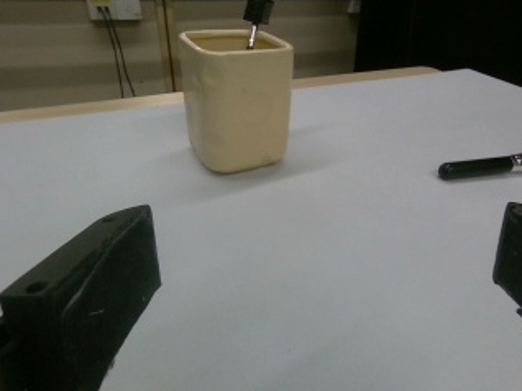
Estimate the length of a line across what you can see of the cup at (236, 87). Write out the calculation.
Actual size ≈ 13.4 cm
Edges: (236, 30), (236, 171)
Apparent size = 171 - 30 = 141 px
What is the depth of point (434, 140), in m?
0.420
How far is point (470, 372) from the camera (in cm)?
18.6
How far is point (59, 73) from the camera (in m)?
1.235
